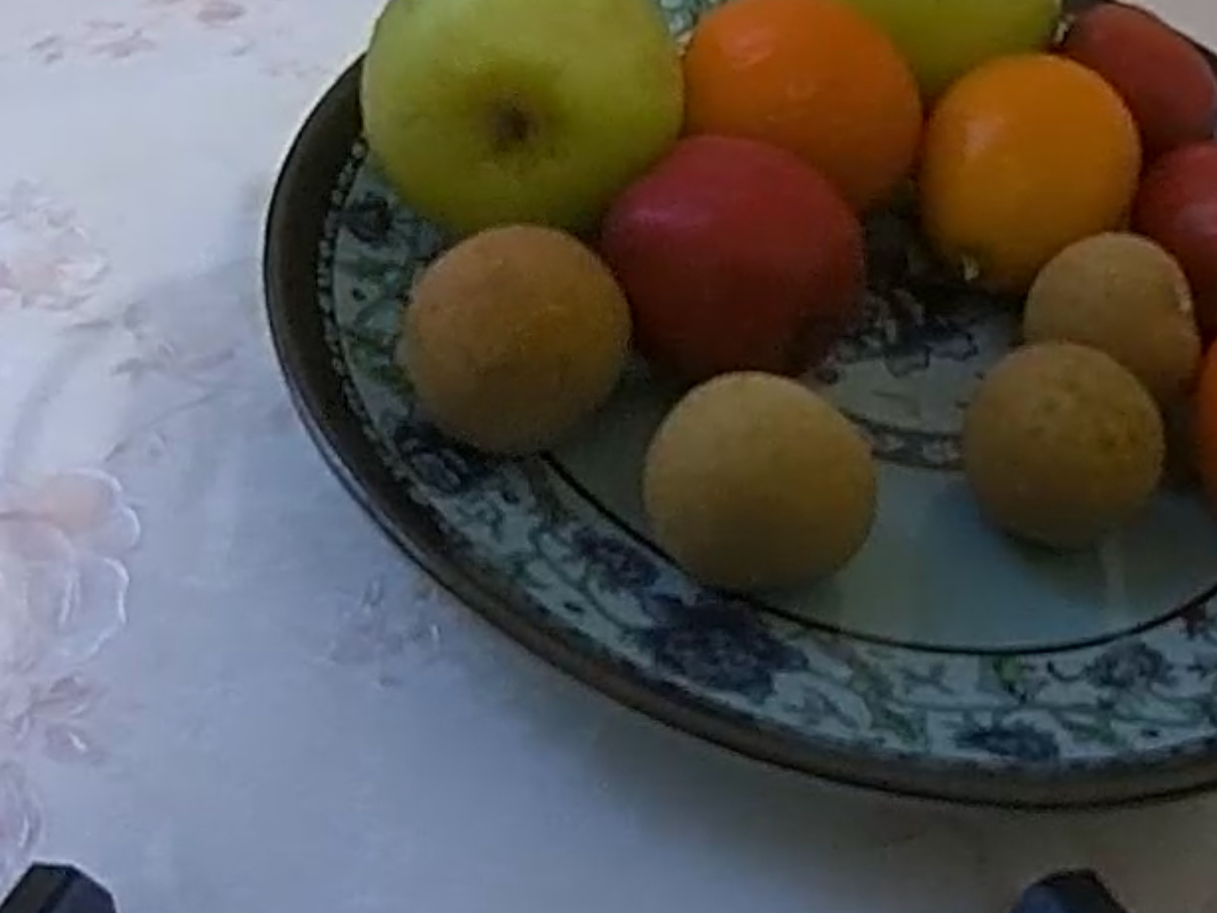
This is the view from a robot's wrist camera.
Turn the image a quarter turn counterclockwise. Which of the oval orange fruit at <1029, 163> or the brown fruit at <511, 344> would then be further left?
The oval orange fruit
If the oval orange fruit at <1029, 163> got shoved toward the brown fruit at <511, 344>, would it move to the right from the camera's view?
No
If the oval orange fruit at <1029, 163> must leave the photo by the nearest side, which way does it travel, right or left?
Right
